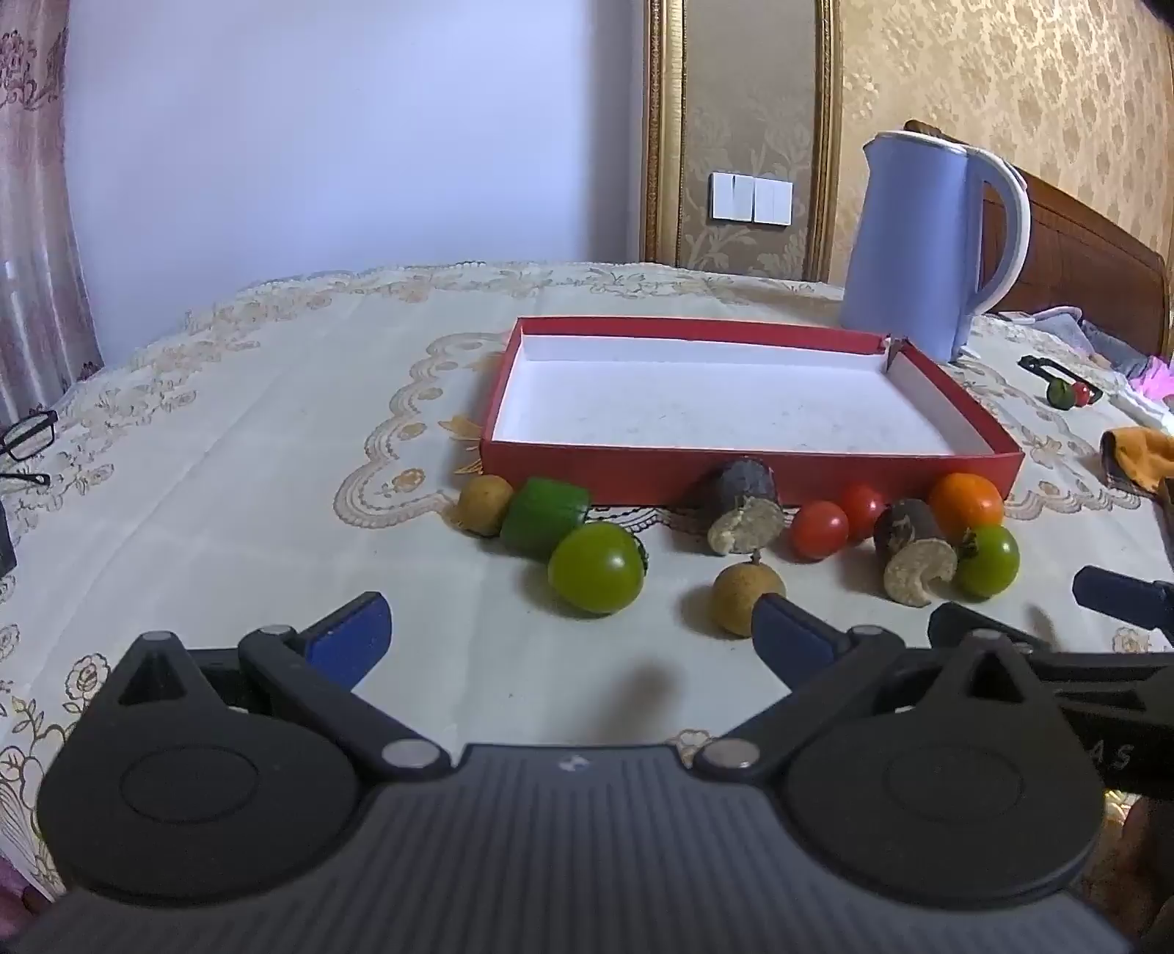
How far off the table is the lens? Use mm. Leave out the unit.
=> 157
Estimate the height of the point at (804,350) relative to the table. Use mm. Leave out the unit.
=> 18
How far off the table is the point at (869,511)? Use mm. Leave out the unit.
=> 16
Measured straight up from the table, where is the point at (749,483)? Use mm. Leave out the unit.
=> 31
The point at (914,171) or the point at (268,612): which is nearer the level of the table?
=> point at (268,612)
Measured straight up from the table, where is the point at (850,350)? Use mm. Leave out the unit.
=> 21
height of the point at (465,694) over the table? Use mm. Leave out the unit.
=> 0
